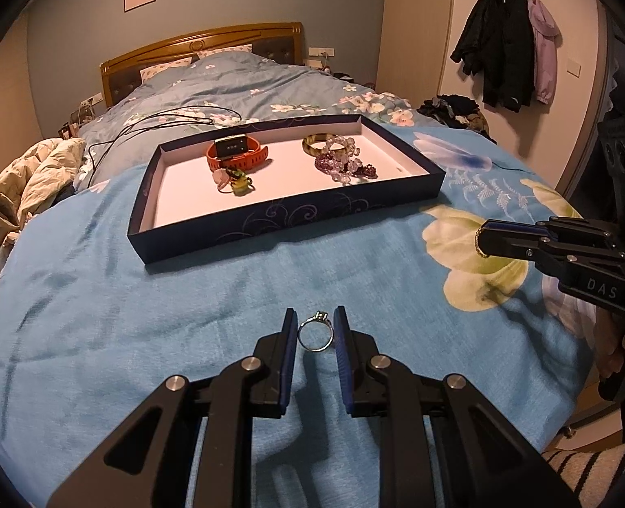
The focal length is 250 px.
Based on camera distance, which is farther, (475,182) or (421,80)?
(421,80)

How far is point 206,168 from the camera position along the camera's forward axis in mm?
270

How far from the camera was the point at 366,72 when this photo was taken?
6.903 feet

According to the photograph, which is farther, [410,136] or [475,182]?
[410,136]

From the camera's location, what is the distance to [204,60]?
133.9cm

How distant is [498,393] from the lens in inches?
4.35

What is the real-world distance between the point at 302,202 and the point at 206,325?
0.113 meters

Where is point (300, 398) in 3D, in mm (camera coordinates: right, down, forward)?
(-6, 77, 118)

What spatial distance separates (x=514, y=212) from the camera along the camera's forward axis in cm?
24.0

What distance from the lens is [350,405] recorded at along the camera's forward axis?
6.8 cm

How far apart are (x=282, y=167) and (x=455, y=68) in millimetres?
1977

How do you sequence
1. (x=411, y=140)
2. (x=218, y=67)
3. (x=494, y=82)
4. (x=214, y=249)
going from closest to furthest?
1. (x=214, y=249)
2. (x=411, y=140)
3. (x=494, y=82)
4. (x=218, y=67)

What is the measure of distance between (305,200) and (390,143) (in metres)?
0.188

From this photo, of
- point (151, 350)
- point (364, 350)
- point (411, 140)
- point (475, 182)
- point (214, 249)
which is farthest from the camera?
point (411, 140)

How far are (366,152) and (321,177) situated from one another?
0.096 meters

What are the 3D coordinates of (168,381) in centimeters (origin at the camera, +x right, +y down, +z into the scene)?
(-4.7, 4.2, 6.5)

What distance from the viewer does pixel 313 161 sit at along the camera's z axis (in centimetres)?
28.4

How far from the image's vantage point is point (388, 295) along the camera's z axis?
0.164 meters

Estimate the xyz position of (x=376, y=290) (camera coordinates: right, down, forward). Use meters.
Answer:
(0.044, 0.025, 0.167)

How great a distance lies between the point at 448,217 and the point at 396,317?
0.438 feet

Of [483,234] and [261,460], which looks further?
[483,234]

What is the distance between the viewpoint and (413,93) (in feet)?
5.912
